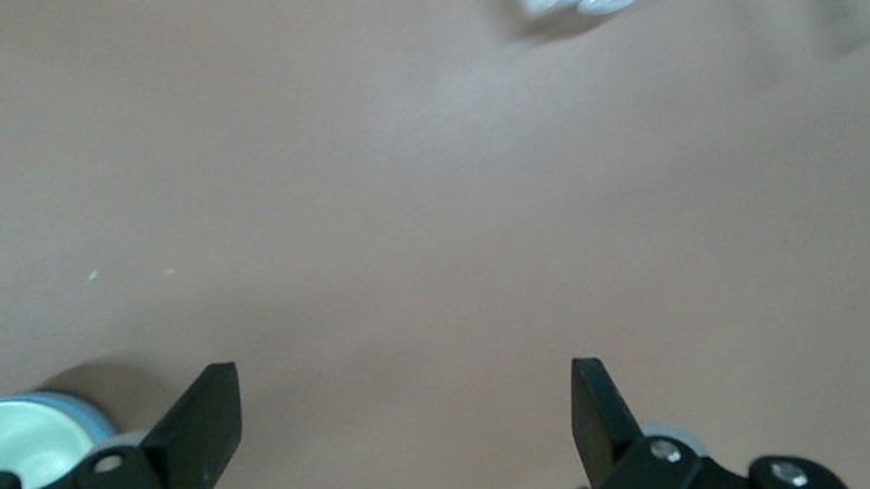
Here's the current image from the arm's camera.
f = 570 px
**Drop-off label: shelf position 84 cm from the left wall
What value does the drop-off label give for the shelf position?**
84 cm

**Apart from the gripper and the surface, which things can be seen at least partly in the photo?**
blue-rimmed round container, shiny white object

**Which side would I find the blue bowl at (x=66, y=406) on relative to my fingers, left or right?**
Left

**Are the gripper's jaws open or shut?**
open

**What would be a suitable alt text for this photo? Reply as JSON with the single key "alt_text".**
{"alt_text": "Wrist camera view of a mostly bare, plain surface with items only at the edges"}

